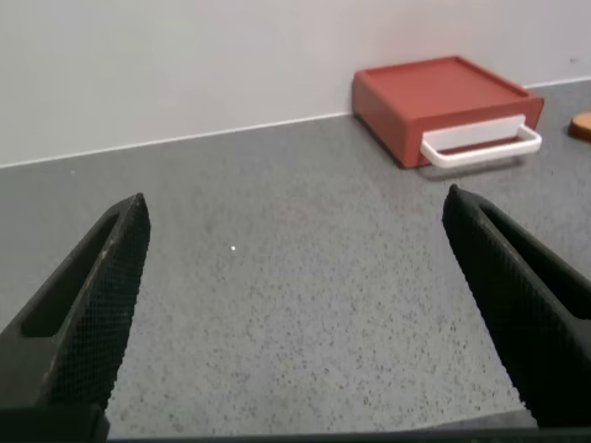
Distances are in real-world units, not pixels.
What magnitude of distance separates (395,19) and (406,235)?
0.41 m

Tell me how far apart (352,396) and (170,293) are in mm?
217

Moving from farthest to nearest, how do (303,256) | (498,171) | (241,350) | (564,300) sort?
(498,171), (303,256), (241,350), (564,300)

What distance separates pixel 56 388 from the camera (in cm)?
6.3

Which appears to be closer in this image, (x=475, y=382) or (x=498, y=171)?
(x=475, y=382)

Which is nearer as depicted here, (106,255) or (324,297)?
(106,255)

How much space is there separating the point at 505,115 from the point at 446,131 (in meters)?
0.09

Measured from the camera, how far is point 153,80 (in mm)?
655

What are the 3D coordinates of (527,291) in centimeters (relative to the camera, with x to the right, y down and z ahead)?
(4.8, 1.4, 8.5)

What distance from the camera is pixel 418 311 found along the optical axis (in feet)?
1.29

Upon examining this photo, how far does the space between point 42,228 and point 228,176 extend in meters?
0.28

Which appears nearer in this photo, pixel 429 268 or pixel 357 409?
pixel 357 409

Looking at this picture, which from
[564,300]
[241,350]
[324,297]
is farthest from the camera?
[324,297]

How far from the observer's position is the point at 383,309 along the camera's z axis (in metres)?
0.40

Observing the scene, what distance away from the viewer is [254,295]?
0.42m

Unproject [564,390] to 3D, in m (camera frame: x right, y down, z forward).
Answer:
(0.049, 0.031, 0.076)

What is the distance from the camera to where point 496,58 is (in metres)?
0.75

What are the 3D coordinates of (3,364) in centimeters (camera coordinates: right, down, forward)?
(-4.9, 2.4, 6.3)

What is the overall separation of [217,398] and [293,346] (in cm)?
8.1

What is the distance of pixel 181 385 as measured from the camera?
0.34 metres

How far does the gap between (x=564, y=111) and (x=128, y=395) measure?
78.1cm

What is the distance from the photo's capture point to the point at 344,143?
67.0 cm

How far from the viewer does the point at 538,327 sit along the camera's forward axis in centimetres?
8.2
